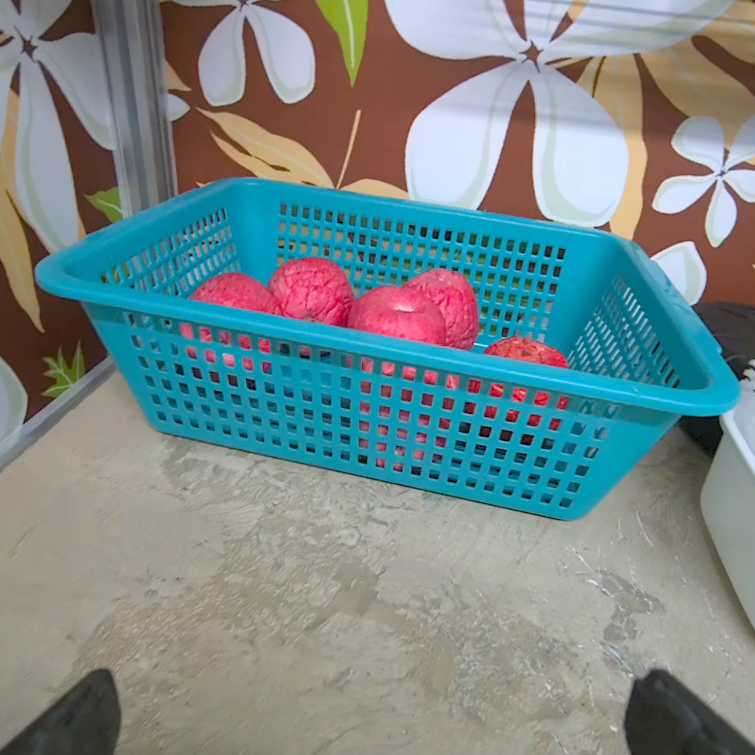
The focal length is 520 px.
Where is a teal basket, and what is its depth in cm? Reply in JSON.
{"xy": [523, 437], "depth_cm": 27.5}
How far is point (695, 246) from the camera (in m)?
0.447
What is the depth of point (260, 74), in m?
0.435
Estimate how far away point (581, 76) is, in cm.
40.1
